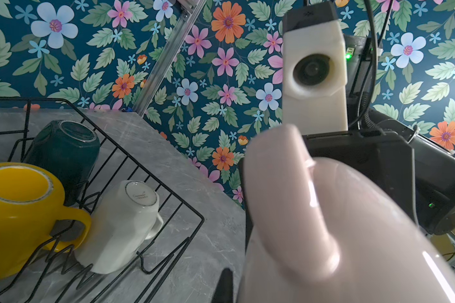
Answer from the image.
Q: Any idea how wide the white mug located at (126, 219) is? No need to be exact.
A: 8 cm
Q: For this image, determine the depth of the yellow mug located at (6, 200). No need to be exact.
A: The yellow mug located at (6, 200) sits about 21 cm away.
